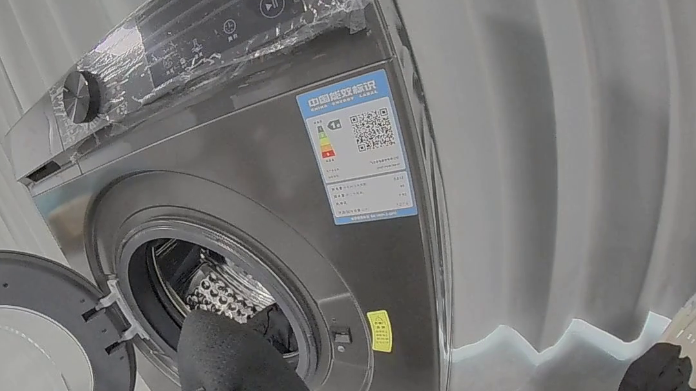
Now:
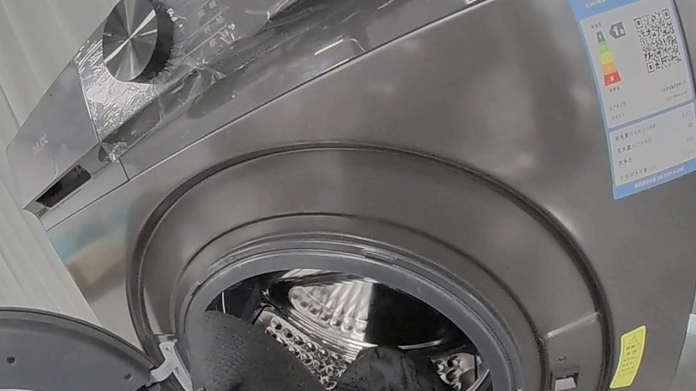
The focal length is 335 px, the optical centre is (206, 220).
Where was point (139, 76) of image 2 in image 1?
[82, 120]
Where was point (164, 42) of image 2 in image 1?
[94, 102]
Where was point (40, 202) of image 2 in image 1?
[28, 178]
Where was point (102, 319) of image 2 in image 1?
[68, 259]
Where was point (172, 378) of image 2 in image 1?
[114, 305]
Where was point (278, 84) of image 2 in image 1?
[151, 137]
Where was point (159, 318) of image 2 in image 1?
[107, 261]
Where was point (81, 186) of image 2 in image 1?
[55, 172]
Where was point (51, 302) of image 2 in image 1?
[39, 249]
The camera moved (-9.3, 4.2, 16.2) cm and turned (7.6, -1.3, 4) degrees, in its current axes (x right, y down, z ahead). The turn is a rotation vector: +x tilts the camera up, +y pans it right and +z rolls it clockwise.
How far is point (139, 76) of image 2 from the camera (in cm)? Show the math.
Match in image 1: (82, 120)
Lens distortion: too large to triangulate
Depth ≈ 20.9 cm
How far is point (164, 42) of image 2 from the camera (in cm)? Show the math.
Match in image 1: (94, 102)
Lens distortion: too large to triangulate
Depth ≈ 19.7 cm
